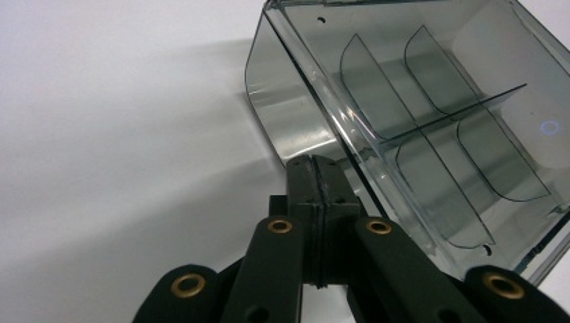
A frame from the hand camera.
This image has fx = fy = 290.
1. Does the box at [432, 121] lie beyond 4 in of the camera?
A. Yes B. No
A.
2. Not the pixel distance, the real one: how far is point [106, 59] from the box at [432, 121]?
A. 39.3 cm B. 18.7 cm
B.
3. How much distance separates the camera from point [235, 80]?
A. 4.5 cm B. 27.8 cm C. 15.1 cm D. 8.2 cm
C.
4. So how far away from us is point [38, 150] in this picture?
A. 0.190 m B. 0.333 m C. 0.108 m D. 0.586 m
C.
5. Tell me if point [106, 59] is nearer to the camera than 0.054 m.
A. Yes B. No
B.
